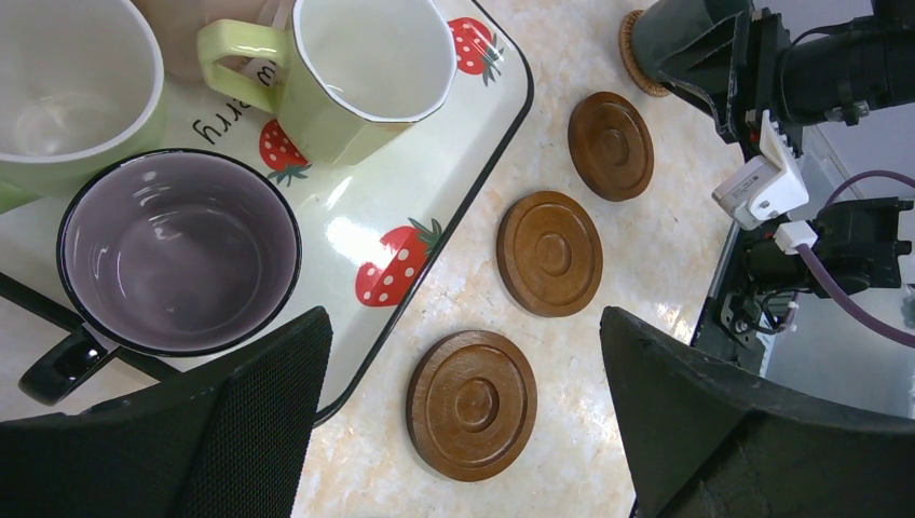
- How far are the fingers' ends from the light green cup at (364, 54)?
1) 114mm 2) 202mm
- 2) 202mm
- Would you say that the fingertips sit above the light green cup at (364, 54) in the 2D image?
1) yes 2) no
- 2) no
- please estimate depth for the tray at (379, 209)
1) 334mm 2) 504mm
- 1) 334mm
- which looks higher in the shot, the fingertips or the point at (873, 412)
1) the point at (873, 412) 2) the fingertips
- 2) the fingertips
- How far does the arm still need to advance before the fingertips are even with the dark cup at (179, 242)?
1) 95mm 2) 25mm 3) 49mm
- 1) 95mm
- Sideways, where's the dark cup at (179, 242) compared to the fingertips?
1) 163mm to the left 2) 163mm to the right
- 1) 163mm to the left
